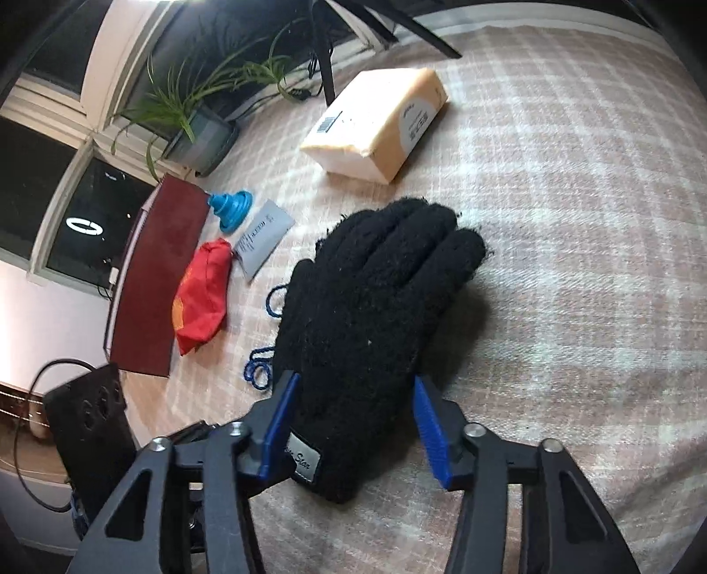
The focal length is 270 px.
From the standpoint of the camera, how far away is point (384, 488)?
13.7cm

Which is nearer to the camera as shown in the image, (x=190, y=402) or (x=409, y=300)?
(x=409, y=300)

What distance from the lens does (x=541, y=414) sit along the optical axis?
0.10 meters

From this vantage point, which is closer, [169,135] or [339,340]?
[339,340]

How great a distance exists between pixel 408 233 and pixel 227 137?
20.05 inches

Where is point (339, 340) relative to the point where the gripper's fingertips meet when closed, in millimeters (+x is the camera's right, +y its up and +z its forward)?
(-9, 20, 7)

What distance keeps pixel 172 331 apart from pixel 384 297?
1.193 feet

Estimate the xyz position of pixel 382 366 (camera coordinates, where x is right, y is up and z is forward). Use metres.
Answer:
(0.012, -0.027, 0.119)

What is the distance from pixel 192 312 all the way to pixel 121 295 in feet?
0.52

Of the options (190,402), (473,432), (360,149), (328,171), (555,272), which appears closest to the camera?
(473,432)

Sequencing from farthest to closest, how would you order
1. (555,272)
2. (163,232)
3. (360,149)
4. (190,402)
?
(163,232)
(190,402)
(360,149)
(555,272)

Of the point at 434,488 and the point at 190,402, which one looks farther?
the point at 190,402

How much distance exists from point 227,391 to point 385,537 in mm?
194

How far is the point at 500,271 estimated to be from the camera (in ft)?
0.44

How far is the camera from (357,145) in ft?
0.53

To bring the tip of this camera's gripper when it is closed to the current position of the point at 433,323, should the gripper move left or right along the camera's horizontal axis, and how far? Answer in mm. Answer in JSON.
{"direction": "right", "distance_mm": 34}

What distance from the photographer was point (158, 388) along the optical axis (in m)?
0.36

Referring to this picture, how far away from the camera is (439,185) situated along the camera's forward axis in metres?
0.17

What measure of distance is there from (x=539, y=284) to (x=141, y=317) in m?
0.44

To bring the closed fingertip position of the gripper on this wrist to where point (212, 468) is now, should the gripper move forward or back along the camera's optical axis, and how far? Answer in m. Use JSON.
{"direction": "back", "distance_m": 0.071}

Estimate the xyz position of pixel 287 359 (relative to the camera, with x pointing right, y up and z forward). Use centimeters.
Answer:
(-4.4, -3.4, 17.3)

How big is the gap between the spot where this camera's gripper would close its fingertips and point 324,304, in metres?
0.04

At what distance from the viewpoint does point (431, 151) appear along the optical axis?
0.18 meters

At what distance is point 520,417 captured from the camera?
0.361 ft

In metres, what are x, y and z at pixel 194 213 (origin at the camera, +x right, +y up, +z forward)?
(-0.257, 0.151, 0.365)

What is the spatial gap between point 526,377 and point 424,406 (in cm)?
6.3

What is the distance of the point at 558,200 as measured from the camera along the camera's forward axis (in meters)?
0.12
